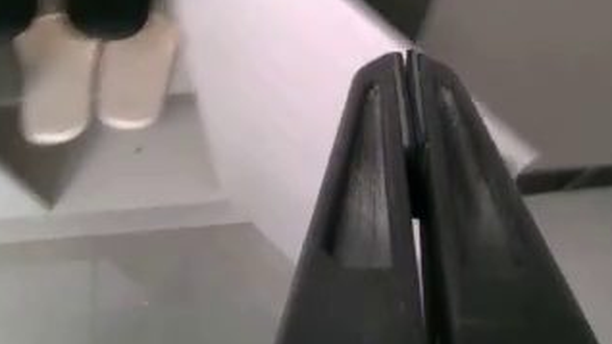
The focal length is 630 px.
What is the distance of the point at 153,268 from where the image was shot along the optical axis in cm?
110.1

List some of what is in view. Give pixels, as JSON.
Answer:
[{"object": "open cabinet door", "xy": [253, 33]}]

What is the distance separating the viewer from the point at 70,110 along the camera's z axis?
773 mm

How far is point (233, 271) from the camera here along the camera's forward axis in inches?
43.57

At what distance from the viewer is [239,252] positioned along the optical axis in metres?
1.11

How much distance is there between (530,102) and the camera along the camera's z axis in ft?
2.23

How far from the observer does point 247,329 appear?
1082 millimetres

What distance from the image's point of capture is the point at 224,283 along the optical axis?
3.616 feet
